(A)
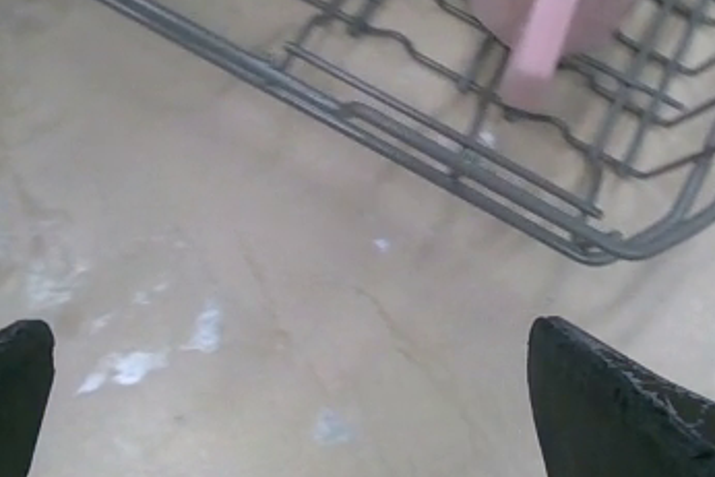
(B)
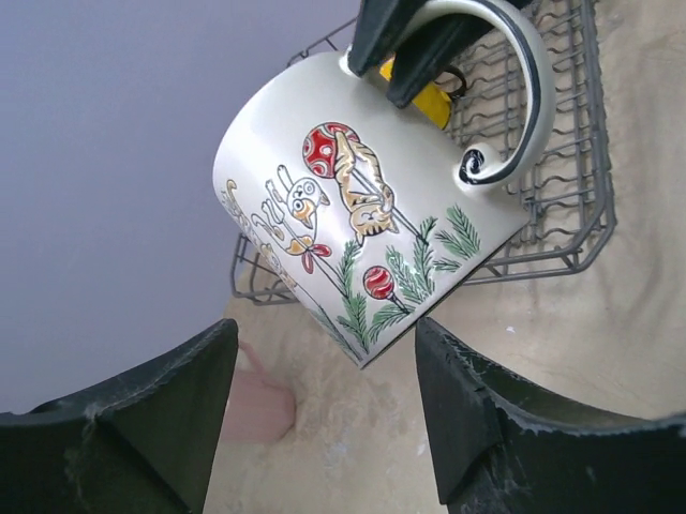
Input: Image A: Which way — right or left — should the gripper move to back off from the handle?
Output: Left.
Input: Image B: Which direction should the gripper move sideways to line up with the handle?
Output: Right.
